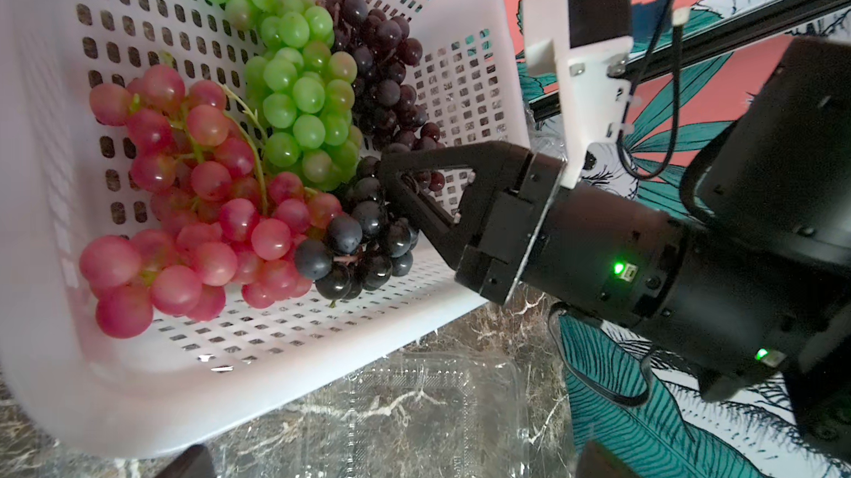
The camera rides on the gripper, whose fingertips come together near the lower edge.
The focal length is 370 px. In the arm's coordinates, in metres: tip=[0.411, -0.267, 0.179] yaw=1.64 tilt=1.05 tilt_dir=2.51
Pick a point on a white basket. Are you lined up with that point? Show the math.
White basket: pixel (5, 21)
Spot straight below the gripper: (168, 408)
Offset right in the image ≈ -0.085 m
Offset up in the image ≈ 0.099 m
Image right, in the arm's axes = (cos(yaw), sin(yaw)) = (cos(1.64), sin(1.64)) = (-0.069, 0.998)
Image up, in the arm's axes = (-sin(yaw), cos(yaw)) = (-0.998, -0.069)
Move = offset right × image right + offset up × image up = -0.085 × (-0.069, 0.998) + 0.099 × (-0.998, -0.069) = (-0.093, -0.092) m
Target = tip + move = (0.411, -0.267) + (-0.093, -0.092) = (0.318, -0.359) m
Distance to move = √((-0.093)² + (-0.092)²) = 0.131 m
Lined up (within 0.02 m)? 0.131 ≥ 0.02, so no
